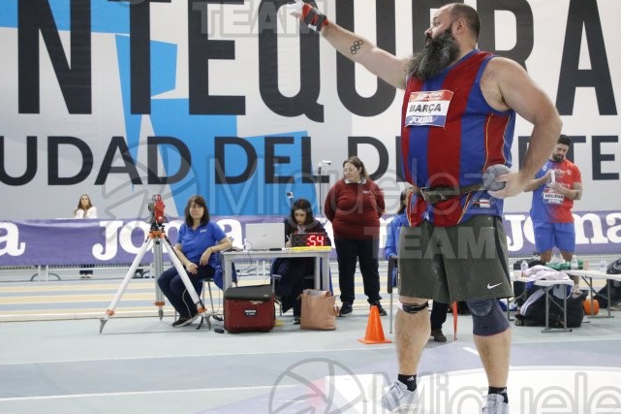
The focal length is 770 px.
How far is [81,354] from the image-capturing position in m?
6.04

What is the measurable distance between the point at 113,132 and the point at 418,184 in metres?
11.5

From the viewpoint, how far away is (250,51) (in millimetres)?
14517

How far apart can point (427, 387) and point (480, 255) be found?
963 mm

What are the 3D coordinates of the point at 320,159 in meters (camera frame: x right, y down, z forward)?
(0.18, -0.89, 14.51)

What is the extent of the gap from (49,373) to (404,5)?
1148 cm

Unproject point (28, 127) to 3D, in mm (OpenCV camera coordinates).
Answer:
(-5041, -1421, 13730)

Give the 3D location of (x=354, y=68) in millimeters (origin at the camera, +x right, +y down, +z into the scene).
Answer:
(831, -2642, 14690)

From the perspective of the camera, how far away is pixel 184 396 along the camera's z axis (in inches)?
175

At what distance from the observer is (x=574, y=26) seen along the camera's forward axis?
15.3 m

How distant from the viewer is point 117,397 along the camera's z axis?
4.45 metres

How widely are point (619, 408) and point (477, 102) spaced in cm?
150

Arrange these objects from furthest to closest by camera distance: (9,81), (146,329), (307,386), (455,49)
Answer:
(9,81) → (146,329) → (307,386) → (455,49)

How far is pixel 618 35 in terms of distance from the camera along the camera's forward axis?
50.5 feet

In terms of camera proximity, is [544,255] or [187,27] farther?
[187,27]

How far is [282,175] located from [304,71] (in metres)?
2.03

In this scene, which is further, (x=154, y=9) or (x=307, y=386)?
(x=154, y=9)

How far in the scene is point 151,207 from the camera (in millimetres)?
7281

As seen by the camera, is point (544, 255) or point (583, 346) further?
point (544, 255)

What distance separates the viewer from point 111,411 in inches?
160

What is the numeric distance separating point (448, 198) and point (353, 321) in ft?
16.5

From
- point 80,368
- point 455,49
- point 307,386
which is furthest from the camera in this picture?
point 80,368

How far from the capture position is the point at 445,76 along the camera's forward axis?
10.6ft
